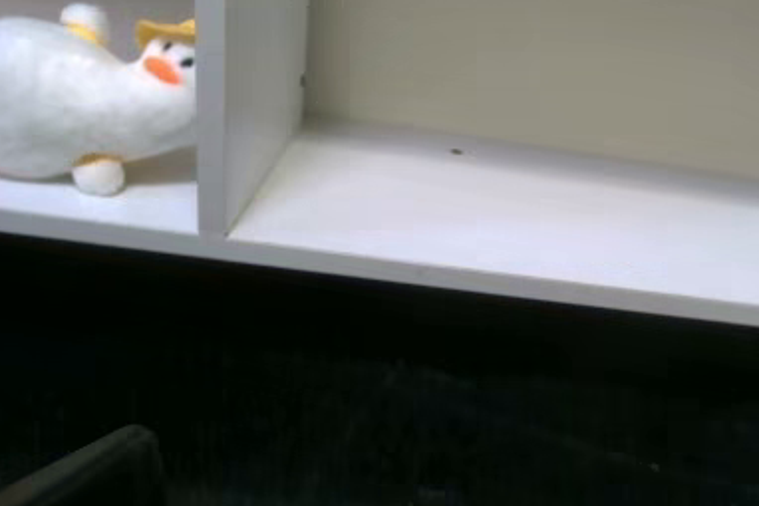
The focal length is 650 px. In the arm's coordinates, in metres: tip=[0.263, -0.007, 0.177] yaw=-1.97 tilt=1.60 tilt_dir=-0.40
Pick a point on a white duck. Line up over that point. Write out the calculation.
White duck: at (60, 96)
Where the gripper would land: below the picture
Offset right in the picture ≈ -0.187 m
Offset up in the picture ≈ 0.210 m
Picture right, in the arm's axes = (cos(yaw), sin(yaw)) = (cos(-1.97), sin(-1.97)) = (-0.389, -0.921)
Picture up, in the arm's axes = (-sin(yaw), cos(yaw)) = (0.921, -0.389)
Move = offset right * picture right + offset up * picture up = -0.187 * (-0.389, -0.921) + 0.210 * (0.921, -0.389) = (0.266, 0.091) m
Goal = tip + move = (0.263, -0.007) + (0.266, 0.091) = (0.529, 0.084) m
Length of the move = sqrt(0.266^2 + 0.091^2) = 0.281 m
Lined up already (within 0.02 m)? 0.281 >= 0.02, so no
